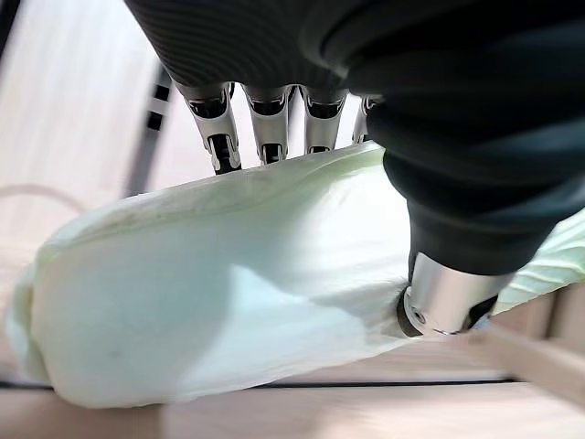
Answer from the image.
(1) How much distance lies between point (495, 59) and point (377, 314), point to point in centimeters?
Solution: around 7.3 centimetres
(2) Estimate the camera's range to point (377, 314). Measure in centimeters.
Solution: around 9.4 centimetres
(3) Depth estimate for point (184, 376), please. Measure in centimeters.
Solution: around 8.0 centimetres
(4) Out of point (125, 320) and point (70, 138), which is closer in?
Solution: point (125, 320)
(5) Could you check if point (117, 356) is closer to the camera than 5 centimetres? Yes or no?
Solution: no
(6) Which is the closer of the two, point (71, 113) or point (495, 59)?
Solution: point (495, 59)
